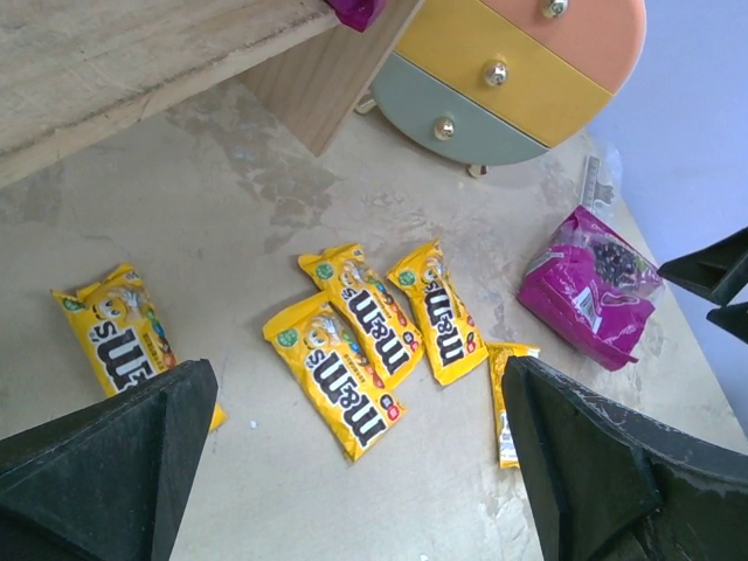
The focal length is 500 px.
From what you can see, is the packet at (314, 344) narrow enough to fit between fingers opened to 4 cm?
No.
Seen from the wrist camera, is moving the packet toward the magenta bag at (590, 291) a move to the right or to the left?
Right.
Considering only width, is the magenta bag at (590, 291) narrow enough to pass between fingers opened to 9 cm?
No.
